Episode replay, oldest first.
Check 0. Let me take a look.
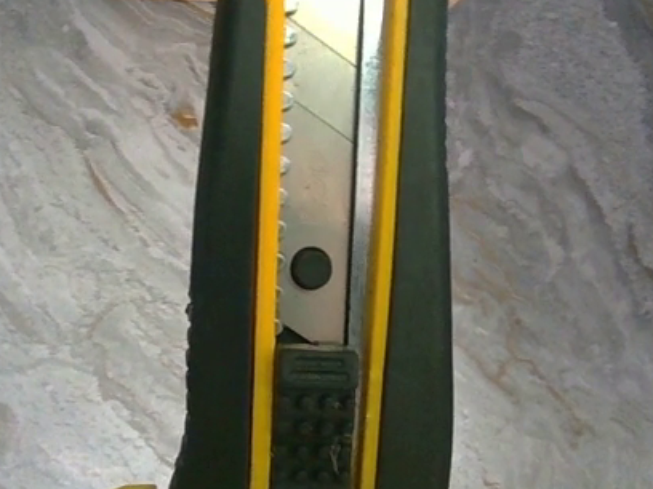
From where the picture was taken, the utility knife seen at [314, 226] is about 3.3 inches away.
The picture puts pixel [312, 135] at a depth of 3.3 inches.
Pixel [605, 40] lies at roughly 11.5 inches from the camera.
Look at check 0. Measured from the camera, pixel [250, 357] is 2.9 inches away.
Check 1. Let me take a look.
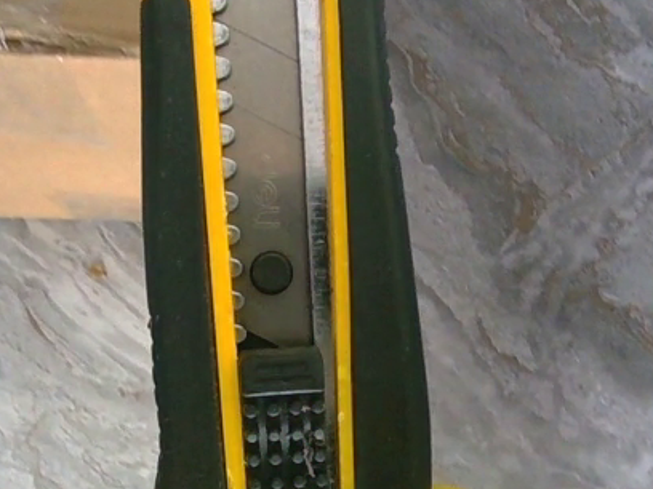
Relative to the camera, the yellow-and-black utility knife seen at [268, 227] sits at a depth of 3.3 inches.
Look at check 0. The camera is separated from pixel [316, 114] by 3.2 inches.
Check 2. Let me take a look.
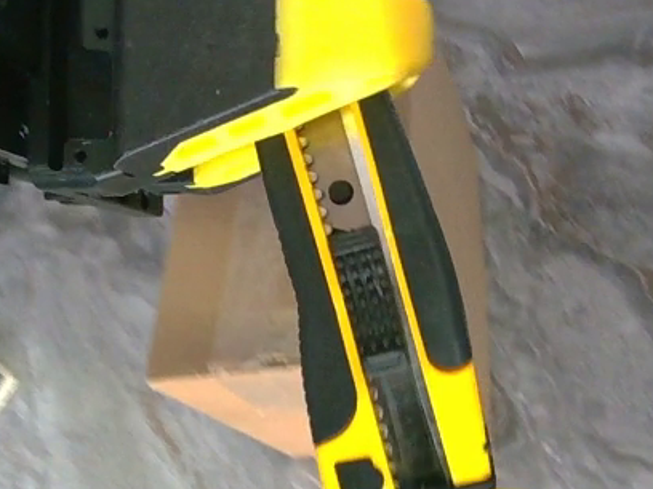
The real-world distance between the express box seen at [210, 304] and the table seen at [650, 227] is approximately 11.2 inches.
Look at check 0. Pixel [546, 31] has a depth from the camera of 11.1 inches.
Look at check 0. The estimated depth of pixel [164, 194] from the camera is 9.5 inches.
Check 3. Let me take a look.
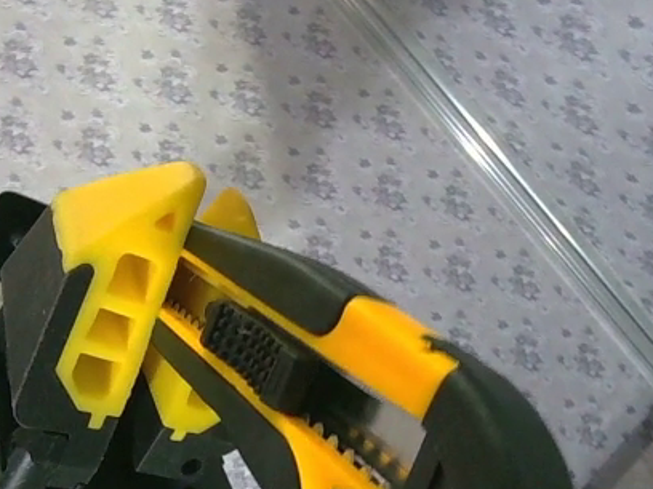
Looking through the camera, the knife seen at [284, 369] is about 4.0 inches away.
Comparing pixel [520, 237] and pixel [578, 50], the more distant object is pixel [520, 237].
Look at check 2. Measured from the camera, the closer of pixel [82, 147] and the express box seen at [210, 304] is pixel [82, 147].
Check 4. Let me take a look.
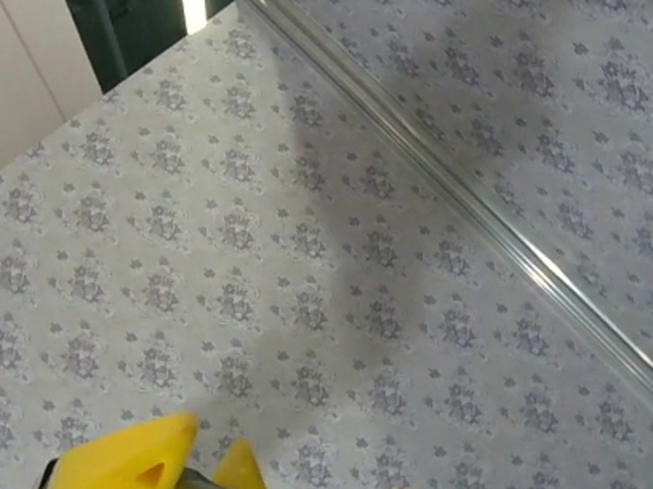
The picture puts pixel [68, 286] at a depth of 27.5 inches.
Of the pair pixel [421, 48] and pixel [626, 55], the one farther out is pixel [421, 48].
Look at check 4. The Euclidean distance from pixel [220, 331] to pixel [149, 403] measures 4.4 inches.
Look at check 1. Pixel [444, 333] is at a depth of 13.4 inches.
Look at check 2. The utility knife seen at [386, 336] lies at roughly 5.4 inches from the camera.
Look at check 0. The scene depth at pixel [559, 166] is 11.3 inches.
